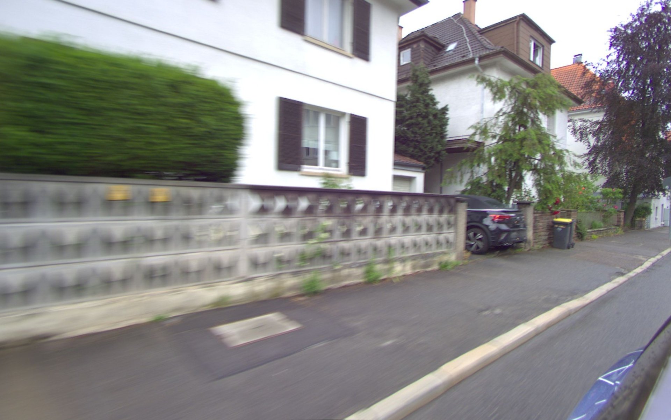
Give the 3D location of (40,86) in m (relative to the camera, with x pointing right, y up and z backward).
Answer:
(-2.50, 0.99, -2.98)

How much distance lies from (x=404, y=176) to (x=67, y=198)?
11.1 meters

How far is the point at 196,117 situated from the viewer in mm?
3853

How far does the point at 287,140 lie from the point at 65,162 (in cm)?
526

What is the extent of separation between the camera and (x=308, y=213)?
5.02 m

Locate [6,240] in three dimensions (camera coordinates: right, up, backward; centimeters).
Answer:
(-278, -29, -298)

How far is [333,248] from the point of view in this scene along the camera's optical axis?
534cm

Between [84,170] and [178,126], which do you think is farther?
[178,126]

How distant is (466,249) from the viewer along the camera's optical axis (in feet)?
31.5

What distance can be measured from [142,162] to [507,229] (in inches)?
329

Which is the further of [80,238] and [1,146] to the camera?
[80,238]

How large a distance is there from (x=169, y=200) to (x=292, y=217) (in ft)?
5.26

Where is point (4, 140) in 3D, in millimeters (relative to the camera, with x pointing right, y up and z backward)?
(-2702, 517, -2868)

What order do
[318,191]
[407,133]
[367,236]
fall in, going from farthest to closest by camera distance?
1. [407,133]
2. [367,236]
3. [318,191]

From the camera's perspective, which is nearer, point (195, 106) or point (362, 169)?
point (195, 106)

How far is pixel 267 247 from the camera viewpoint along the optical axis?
4.63 meters

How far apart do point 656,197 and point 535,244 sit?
2115cm

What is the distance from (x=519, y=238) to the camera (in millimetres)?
8993

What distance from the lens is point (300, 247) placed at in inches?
196

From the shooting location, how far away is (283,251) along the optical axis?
188 inches

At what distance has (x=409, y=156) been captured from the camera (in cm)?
1379

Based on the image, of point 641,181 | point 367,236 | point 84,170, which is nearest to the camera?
point 84,170

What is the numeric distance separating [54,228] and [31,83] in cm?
122
